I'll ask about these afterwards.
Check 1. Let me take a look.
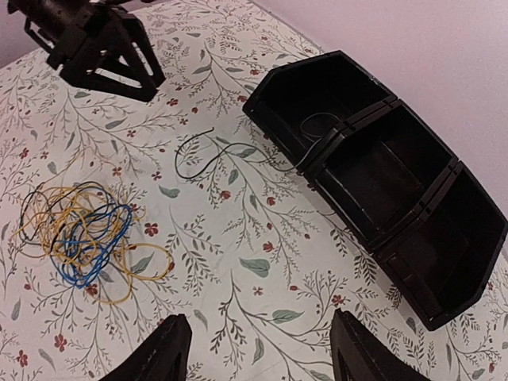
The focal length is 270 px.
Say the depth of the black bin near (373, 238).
266 mm
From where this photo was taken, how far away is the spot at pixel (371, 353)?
62 mm
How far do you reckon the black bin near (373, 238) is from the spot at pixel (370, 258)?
42 mm
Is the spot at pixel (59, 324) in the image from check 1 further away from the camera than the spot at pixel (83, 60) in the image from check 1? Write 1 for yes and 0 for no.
1
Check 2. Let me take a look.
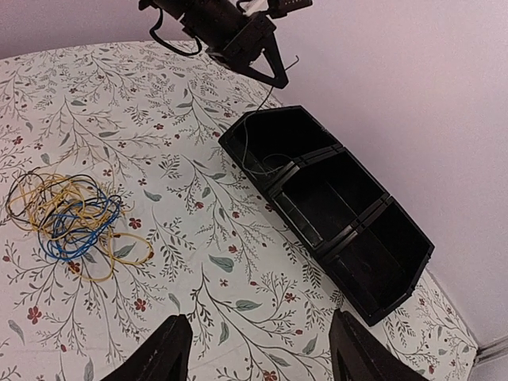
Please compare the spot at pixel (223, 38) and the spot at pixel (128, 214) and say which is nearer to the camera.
the spot at pixel (223, 38)
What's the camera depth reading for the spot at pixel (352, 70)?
512 mm
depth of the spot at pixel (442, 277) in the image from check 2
458 mm
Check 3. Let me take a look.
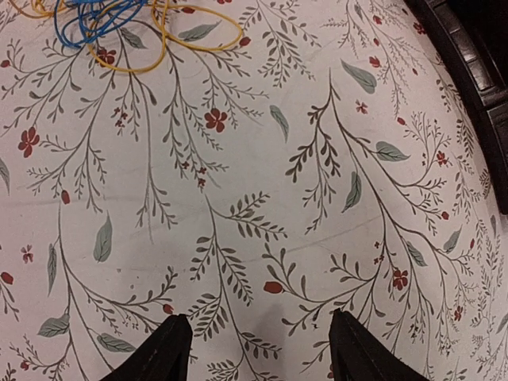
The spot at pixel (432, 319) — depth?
167 mm
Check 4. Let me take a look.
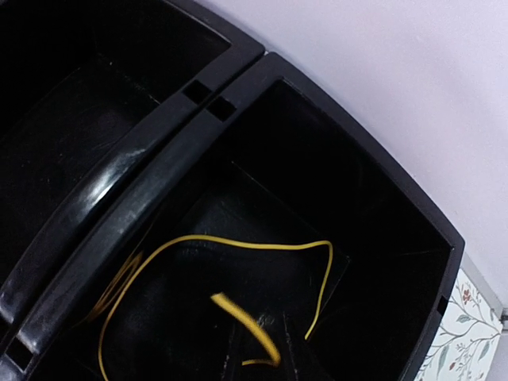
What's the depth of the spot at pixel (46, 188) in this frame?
117 mm
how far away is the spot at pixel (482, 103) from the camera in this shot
129 mm
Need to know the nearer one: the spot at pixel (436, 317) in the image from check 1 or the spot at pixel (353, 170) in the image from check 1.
the spot at pixel (436, 317) in the image from check 1
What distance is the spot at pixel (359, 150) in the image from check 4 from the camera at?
90 mm
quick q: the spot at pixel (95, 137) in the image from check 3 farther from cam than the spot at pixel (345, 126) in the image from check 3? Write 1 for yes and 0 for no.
0
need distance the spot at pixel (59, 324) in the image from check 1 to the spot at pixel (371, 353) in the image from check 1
301 mm
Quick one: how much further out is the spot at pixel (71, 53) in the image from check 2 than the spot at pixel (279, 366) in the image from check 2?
240 mm
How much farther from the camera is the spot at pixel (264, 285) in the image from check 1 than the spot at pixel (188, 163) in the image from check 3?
120 mm
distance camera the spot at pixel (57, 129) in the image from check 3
132 mm
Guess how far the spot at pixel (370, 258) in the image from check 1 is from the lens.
293 mm
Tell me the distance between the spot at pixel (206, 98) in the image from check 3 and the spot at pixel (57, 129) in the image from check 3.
95 mm
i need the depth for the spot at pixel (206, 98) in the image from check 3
154 mm
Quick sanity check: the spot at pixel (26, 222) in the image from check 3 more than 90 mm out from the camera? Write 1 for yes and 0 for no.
1
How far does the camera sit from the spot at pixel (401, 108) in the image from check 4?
179 mm
